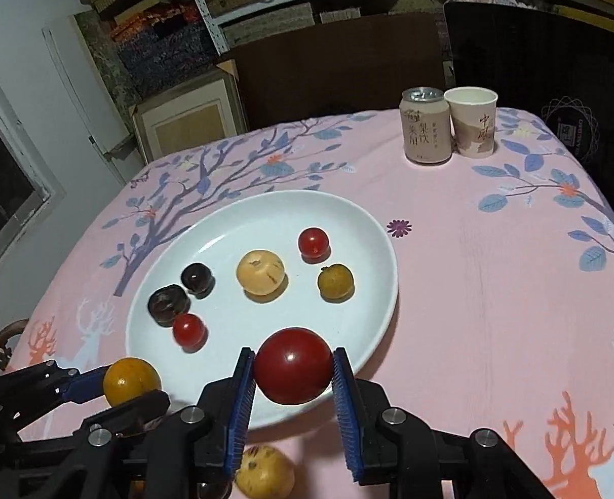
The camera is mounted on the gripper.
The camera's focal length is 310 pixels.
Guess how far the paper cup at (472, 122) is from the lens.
around 32.6 cm
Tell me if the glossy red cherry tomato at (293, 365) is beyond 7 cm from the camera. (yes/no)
yes
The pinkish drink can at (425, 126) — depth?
around 34.0 cm
